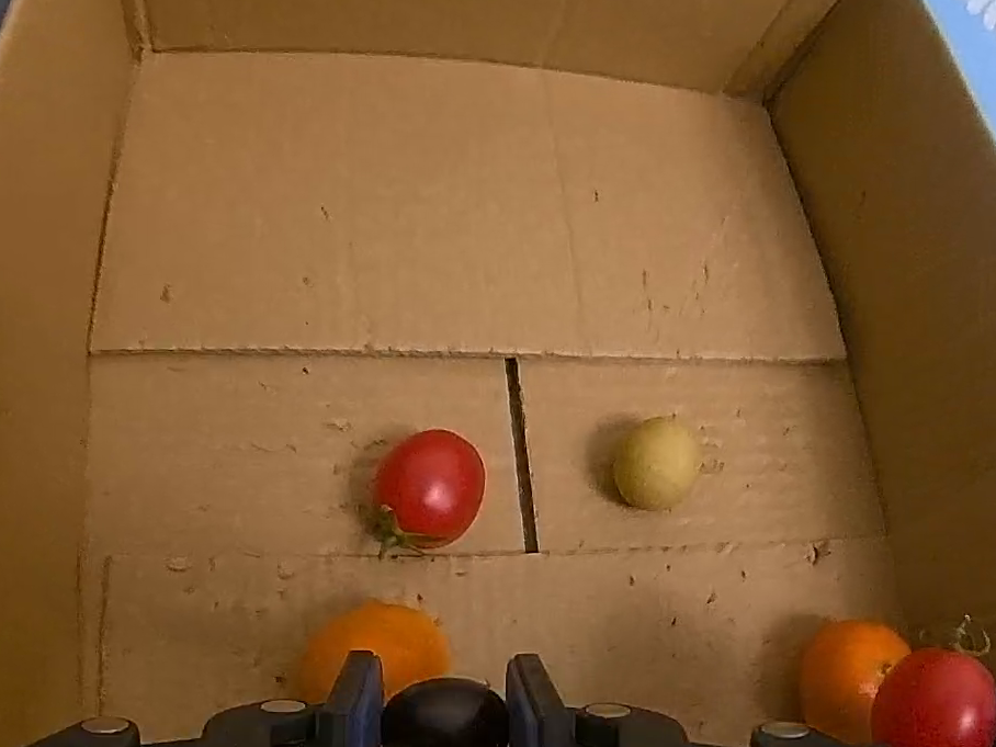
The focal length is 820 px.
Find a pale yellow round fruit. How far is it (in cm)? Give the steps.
Location: (656, 467)
Endpoints: (632, 506), (681, 423)
Size in pixels = √((681 - 632)² + (506 - 423)²) = 96 px
Actual size ≈ 2.9 cm
Depth = focal length × actual size / size in pixels = 820 × 2.9 / 96 = 24.8 cm
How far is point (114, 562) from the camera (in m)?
0.219
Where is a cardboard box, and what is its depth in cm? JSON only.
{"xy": [346, 140], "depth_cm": 27.5}
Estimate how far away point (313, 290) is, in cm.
25.5
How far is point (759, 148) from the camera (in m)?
0.308
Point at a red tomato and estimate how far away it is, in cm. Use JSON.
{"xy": [937, 710], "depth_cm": 14.1}
